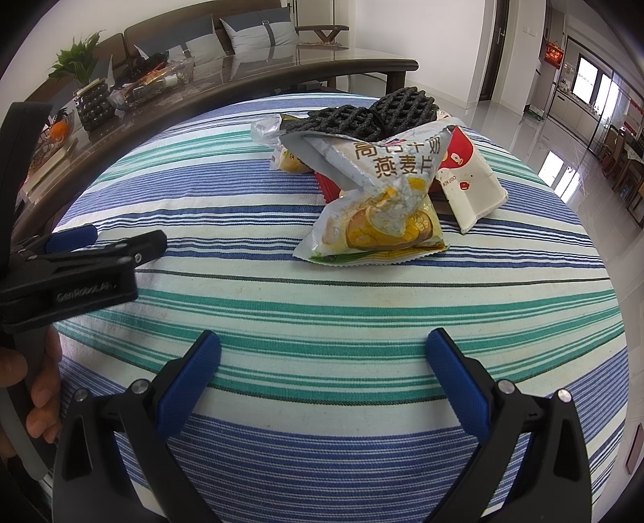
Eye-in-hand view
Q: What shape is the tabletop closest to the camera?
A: Rounded
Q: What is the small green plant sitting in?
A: The green plant is in a dark, textured pot.
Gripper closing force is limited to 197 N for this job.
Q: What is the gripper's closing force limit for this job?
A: 197 N
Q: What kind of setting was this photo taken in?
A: Inside a home
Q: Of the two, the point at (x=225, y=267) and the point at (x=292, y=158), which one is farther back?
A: point at (x=292, y=158)
